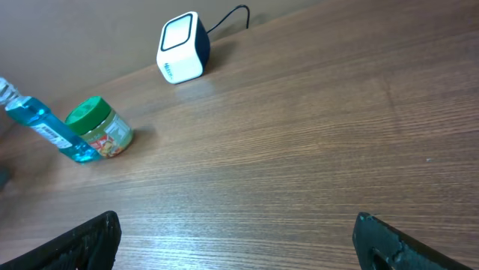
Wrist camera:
The remaining forward travel before the fingers are even with the small bottle @ column 28, row 112 is 26.6 centimeters.
In the left-right direction, the small bottle @ column 28, row 112 is displaced from the claw by 31.3 centimeters to the left.
